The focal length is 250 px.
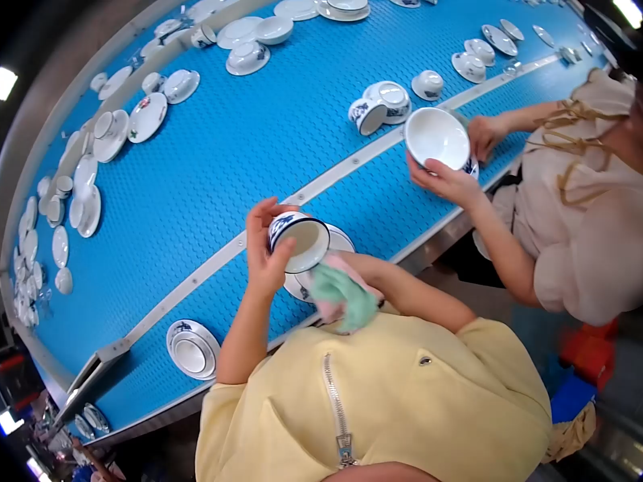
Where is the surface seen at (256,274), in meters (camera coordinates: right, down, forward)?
(-0.081, 0.041, 0.298)

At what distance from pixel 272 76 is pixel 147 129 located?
35.6 centimetres

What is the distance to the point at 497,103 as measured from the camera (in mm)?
492

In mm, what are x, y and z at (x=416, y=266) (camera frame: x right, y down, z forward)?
(215, 57, 535)

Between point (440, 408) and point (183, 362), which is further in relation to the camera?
point (183, 362)

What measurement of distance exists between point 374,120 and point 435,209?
0.231 m

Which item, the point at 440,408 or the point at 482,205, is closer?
the point at 440,408

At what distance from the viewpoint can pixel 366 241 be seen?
494 mm

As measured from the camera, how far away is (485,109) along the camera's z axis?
489mm

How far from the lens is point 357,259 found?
33.1 cm

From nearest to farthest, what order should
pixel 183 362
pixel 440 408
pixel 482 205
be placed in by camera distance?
pixel 440 408, pixel 482 205, pixel 183 362

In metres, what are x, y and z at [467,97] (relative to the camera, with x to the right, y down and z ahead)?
(0.378, -0.384, 0.491)

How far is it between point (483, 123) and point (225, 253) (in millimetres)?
620

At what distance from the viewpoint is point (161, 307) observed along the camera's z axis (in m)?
0.506

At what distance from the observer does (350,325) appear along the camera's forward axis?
1.010 feet

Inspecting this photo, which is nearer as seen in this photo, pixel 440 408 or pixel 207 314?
pixel 440 408

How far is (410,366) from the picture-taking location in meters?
0.205

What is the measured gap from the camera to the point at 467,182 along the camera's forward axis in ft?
1.003

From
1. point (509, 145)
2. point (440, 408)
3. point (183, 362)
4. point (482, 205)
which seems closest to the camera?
point (440, 408)

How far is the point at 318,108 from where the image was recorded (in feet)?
1.639

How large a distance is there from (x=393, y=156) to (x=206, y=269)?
1.542ft

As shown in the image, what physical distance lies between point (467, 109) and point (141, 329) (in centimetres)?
102.8

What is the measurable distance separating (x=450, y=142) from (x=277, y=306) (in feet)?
1.472
